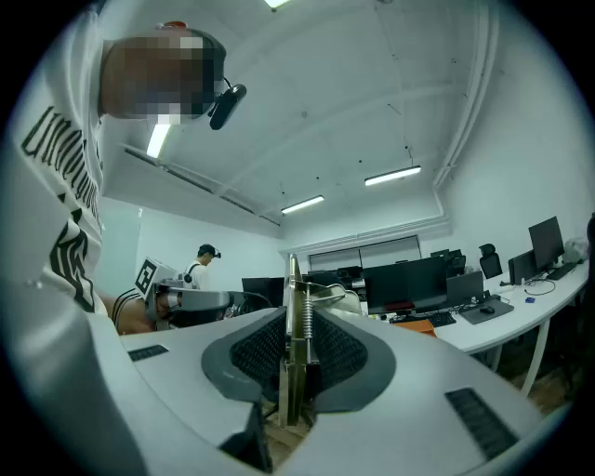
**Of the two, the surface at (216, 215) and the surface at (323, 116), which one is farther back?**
the surface at (216, 215)

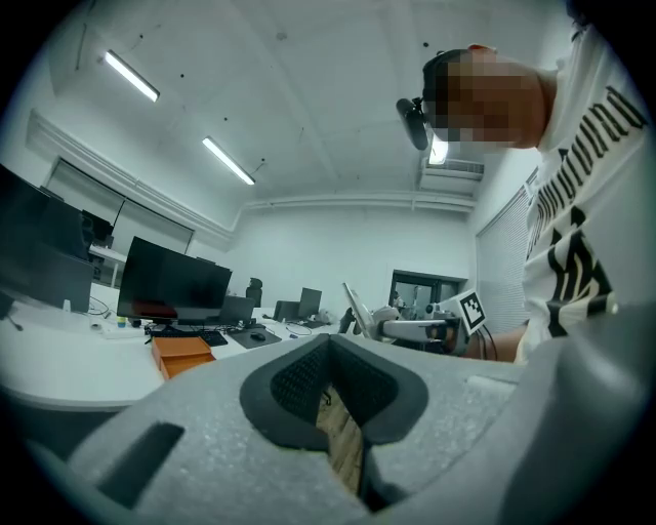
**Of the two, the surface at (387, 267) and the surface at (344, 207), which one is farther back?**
the surface at (344, 207)

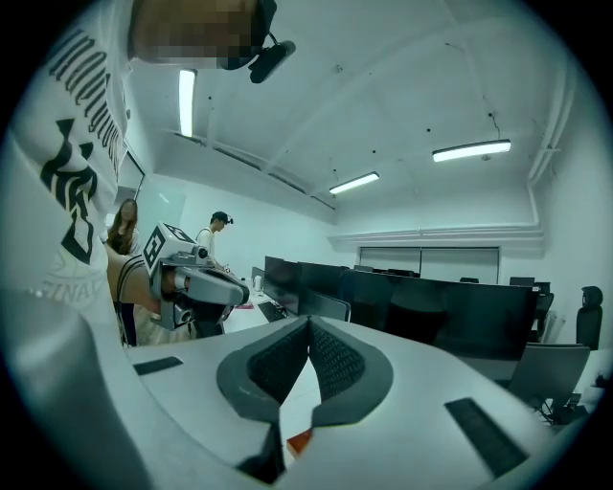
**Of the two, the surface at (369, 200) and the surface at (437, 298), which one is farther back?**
the surface at (369, 200)

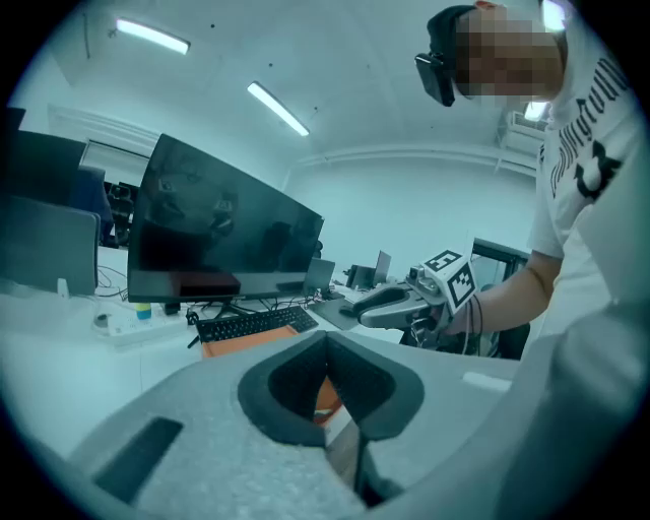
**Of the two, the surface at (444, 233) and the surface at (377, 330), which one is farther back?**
the surface at (444, 233)

